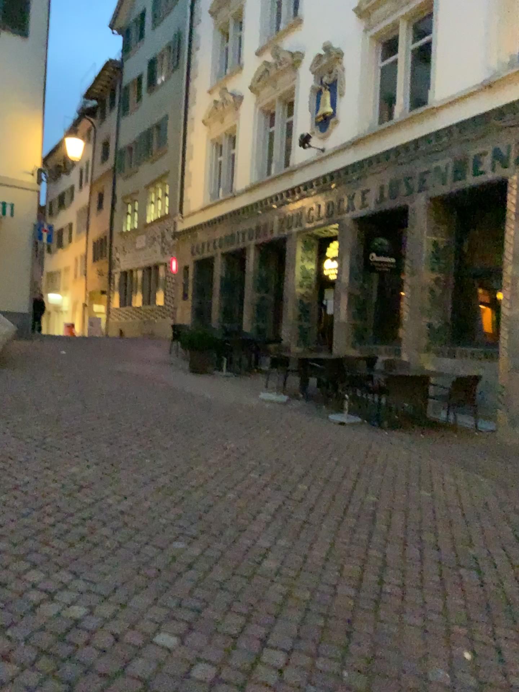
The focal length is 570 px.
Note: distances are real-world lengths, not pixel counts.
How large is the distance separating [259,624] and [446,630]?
872 mm

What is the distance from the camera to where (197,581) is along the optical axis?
2.80 meters

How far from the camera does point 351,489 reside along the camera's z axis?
4688mm

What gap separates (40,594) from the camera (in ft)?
8.16

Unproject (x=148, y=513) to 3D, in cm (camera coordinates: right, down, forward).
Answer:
(-68, 109, 356)

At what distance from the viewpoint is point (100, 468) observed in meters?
4.28

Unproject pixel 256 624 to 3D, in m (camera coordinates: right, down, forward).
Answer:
(-0.01, 1.25, 2.49)

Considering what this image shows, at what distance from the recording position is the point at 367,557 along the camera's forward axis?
3.35 m

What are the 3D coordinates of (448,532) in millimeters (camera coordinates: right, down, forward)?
(1304, 1330, 3910)

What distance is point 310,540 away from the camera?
3.50m

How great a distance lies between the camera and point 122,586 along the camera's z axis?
2643 millimetres

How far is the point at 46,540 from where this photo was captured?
9.88 feet

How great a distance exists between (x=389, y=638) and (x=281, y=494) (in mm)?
1861

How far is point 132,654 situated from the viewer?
2.17m
